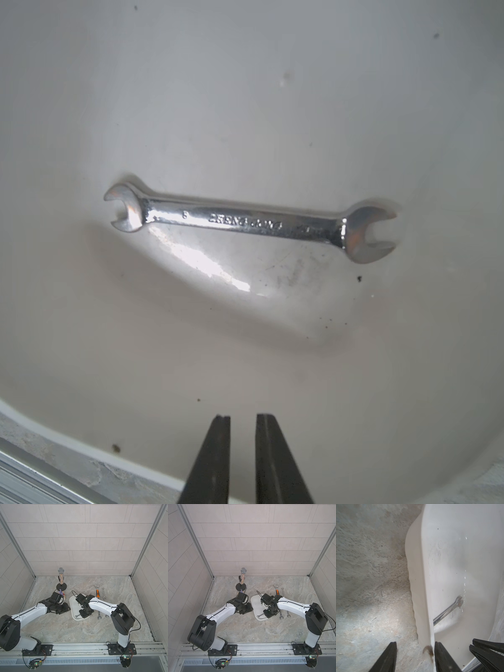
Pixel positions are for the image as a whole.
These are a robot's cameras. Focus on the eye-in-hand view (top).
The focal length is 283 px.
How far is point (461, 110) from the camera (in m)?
0.096
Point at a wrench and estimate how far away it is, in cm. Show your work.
Position in the image: (245, 219)
Edges: (124, 210), (366, 232)
Size in pixels = √((366 − 124)² + (232 − 210)²) = 243 px
True size ≈ 10.2 cm
Depth = focal length × true size / size in pixels = 283 × 10.2 / 243 = 11.9 cm
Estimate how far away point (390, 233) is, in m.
0.115
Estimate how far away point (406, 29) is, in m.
0.092
